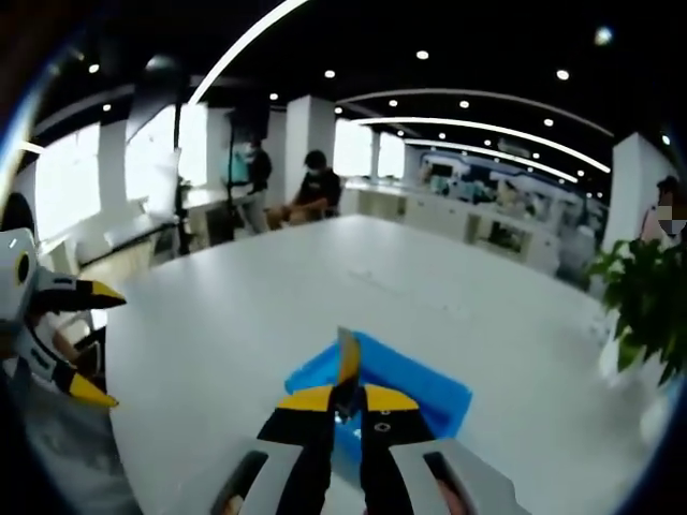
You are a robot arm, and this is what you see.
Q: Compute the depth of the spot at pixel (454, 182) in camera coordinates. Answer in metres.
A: Close to 4.31 m.
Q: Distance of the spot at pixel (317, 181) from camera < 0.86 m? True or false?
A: false
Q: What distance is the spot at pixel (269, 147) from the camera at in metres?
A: 3.65 m from the camera.
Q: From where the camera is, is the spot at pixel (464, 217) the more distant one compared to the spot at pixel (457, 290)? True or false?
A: true
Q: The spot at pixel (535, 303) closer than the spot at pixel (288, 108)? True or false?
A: true
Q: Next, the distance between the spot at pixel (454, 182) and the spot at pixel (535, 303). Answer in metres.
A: Close to 4.74 m.
